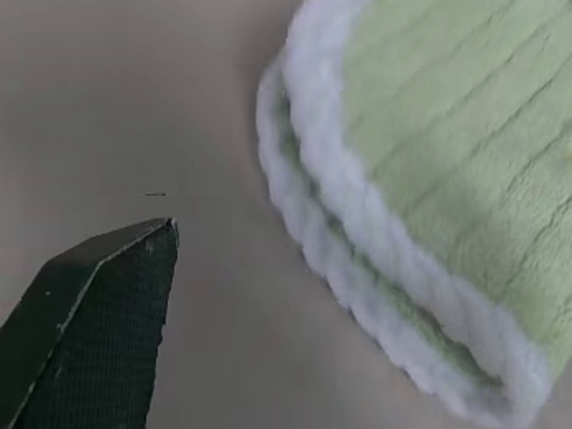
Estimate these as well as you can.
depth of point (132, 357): 0.087 m.
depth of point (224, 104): 0.149 m.
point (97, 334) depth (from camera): 0.075 m.
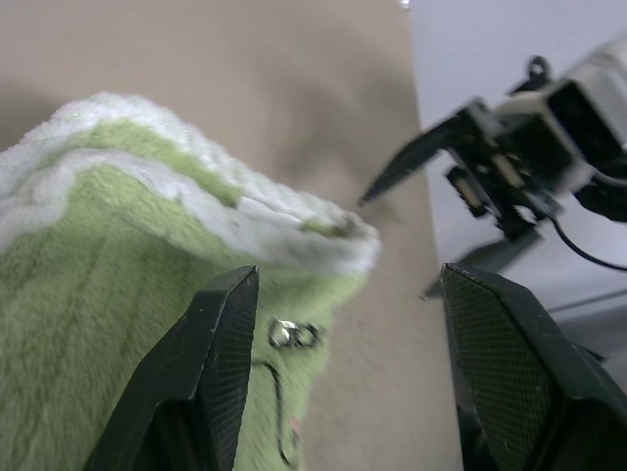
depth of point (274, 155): 0.231 m.
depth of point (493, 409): 0.078 m.
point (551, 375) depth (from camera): 0.061 m.
